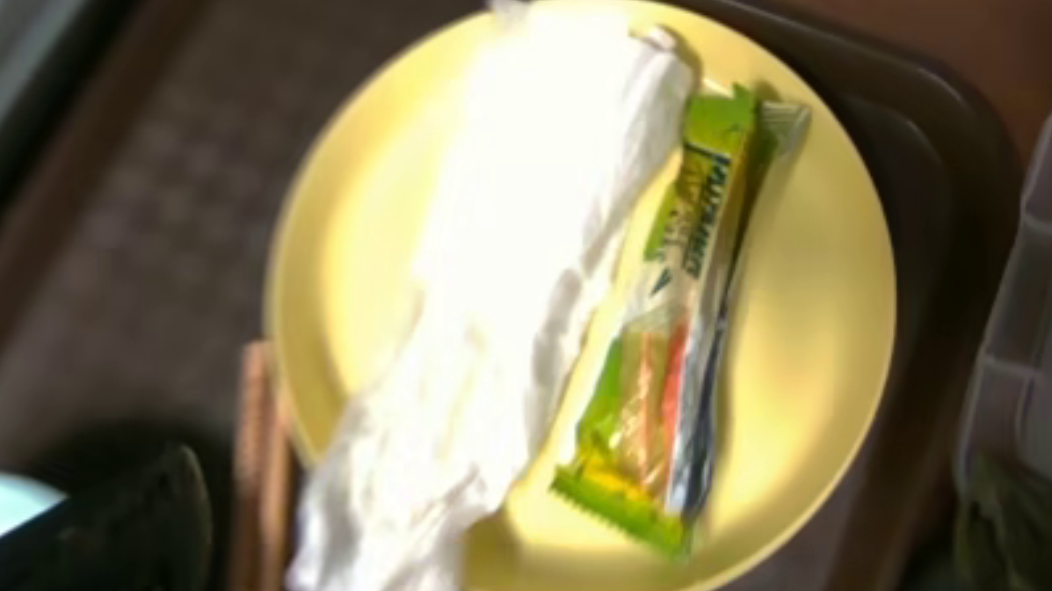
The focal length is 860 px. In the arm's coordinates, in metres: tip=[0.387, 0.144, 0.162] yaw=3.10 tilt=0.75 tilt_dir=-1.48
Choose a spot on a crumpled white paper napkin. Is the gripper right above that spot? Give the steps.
Crumpled white paper napkin: at (489, 294)
Going straight down, the gripper lands at: (639, 503)
Gap right in the image ≈ -0.045 m
Gap up in the image ≈ 0.060 m
Image right, in the arm's axes = (cos(yaw), sin(yaw)) = (cos(3.10), sin(3.10)) = (-0.999, 0.042)
Image up, in the arm's axes = (-sin(yaw), cos(yaw)) = (-0.042, -0.999)
Move = gap right * image right + gap up * image up = -0.045 * (-0.999, 0.042) + 0.060 * (-0.042, -0.999) = (0.042, -0.062) m
Goal = tip + move = (0.387, 0.144) + (0.042, -0.062) = (0.429, 0.082) m
Distance to move = sqrt(0.042^2 + (-0.062)^2) = 0.075 m
Lined up (within 0.02 m)? 0.075 >= 0.02, so no
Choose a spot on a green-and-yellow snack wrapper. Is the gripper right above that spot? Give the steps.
Green-and-yellow snack wrapper: at (676, 336)
Going straight down, the gripper lands at: (639, 503)
Gap right in the image ≈ 0.011 m
Gap up in the image ≈ 0.047 m
Image right, in the arm's axes = (cos(yaw), sin(yaw)) = (cos(3.10), sin(3.10)) = (-0.999, 0.042)
Image up, in the arm's axes = (-sin(yaw), cos(yaw)) = (-0.042, -0.999)
Move = gap right * image right + gap up * image up = 0.011 * (-0.999, 0.042) + 0.047 * (-0.042, -0.999) = (-0.013, -0.046) m
Goal = tip + move = (0.387, 0.144) + (-0.013, -0.046) = (0.374, 0.098) m
Distance to move = sqrt((-0.013)^2 + (-0.046)^2) = 0.048 m
Lined up (within 0.02 m)? 0.048 >= 0.02, so no
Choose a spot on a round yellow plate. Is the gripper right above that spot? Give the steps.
Round yellow plate: at (818, 270)
Going straight down, the gripper lands at: (639, 503)
Gap right in the image ≈ 0.054 m
Gap up in the image ≈ 0.066 m
Image right, in the arm's axes = (cos(yaw), sin(yaw)) = (cos(3.10), sin(3.10)) = (-0.999, 0.042)
Image up, in the arm's axes = (-sin(yaw), cos(yaw)) = (-0.042, -0.999)
Move = gap right * image right + gap up * image up = 0.054 * (-0.999, 0.042) + 0.066 * (-0.042, -0.999) = (-0.057, -0.064) m
Goal = tip + move = (0.387, 0.144) + (-0.057, -0.064) = (0.330, 0.080) m
Distance to move = sqrt((-0.057)^2 + (-0.064)^2) = 0.086 m
Lined up (within 0.02 m)? 0.086 >= 0.02, so no
